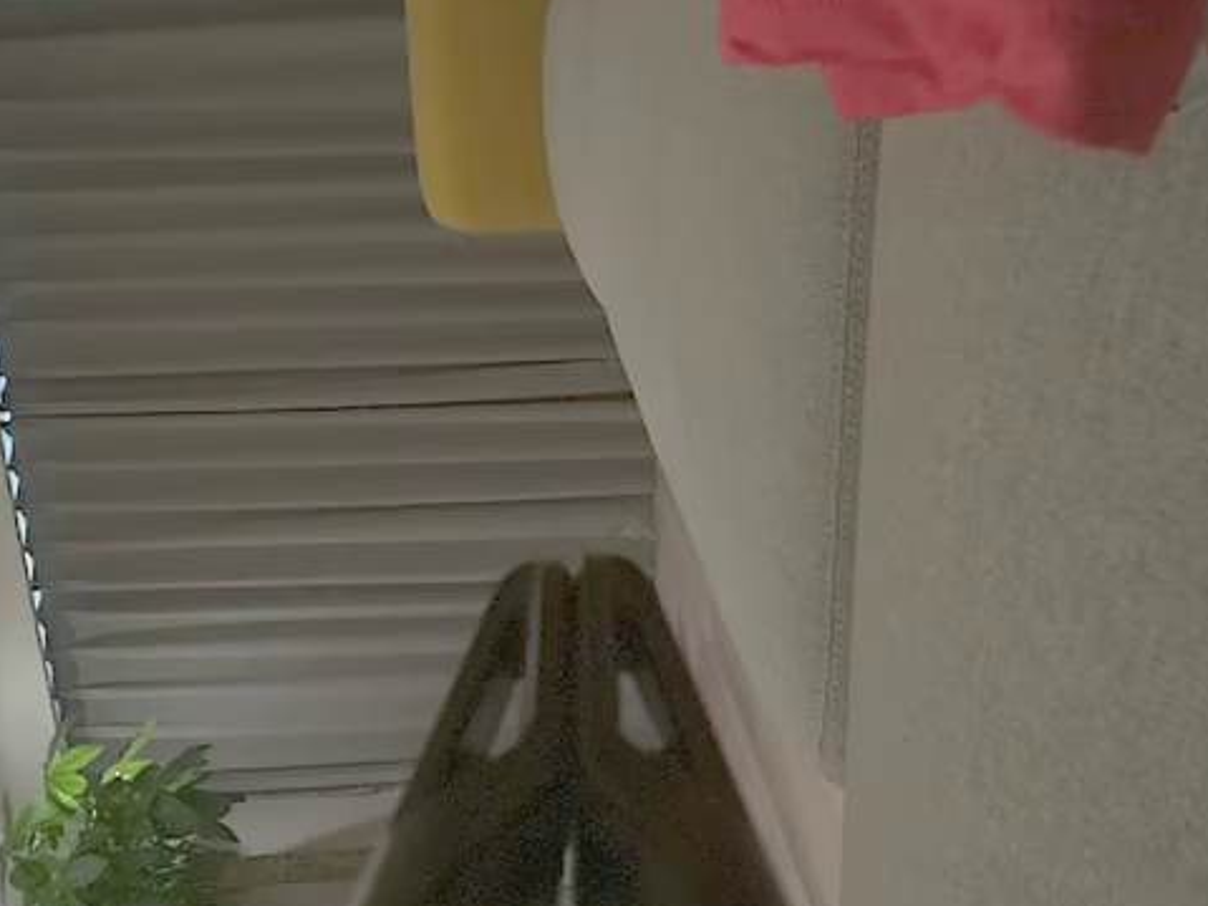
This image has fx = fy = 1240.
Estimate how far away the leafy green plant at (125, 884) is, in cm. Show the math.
Real size ~ 59.2 cm
Edges: (6, 900), (224, 871)
Size in the image = sqrt((224 - 6)**2 + (900 - 871)**2) = 220 px
Distance = focal length * real size / size in the image = 1240 * 59.2 / 220 = 333.7 cm
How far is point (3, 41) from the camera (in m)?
3.503
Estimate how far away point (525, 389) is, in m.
3.905
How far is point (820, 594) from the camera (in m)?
0.618
